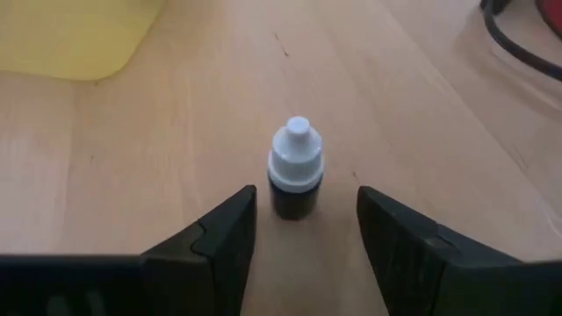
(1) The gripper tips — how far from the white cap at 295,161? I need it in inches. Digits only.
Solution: 1.6
